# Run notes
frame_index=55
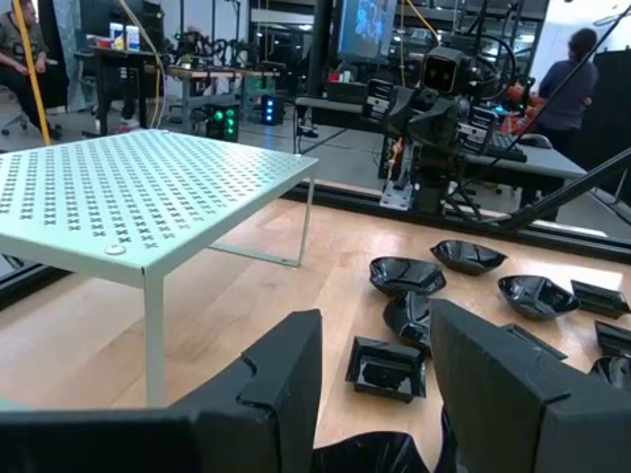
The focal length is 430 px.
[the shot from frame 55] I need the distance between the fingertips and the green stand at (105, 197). From the end effector fingertips to the green stand at (105, 197) it is 242mm.
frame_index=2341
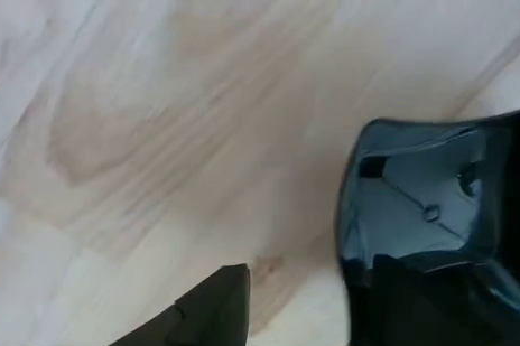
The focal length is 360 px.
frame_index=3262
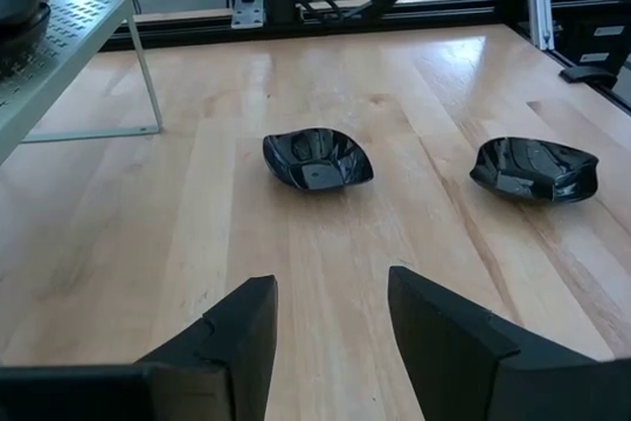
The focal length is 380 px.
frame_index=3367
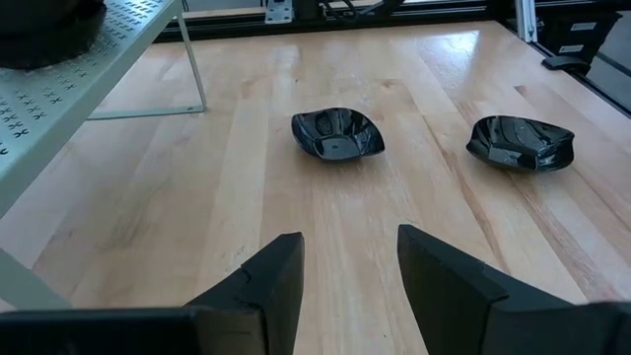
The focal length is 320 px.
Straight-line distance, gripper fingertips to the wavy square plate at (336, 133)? The Euclidean distance from the gripper fingertips to the wavy square plate at (336, 133) is 246mm.
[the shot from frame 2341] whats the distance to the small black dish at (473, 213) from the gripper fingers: The distance separating the small black dish at (473, 213) from the fingertips is 55mm.
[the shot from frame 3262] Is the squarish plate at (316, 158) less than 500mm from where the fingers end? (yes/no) yes
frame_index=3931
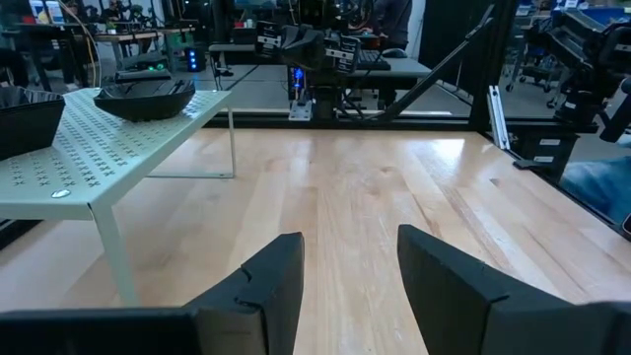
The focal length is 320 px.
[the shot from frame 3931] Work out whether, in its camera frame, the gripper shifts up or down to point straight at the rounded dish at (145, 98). To be aimed dead at the rounded dish at (145, 98), I should move in my camera view up.
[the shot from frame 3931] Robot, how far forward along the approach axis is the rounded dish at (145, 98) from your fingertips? Counting only the direction the gripper points, the rounded dish at (145, 98) is ahead of the jaw tips by 205mm.
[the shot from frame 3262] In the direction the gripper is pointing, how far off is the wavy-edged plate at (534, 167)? The axial distance from the jaws to the wavy-edged plate at (534, 167) is 204mm.
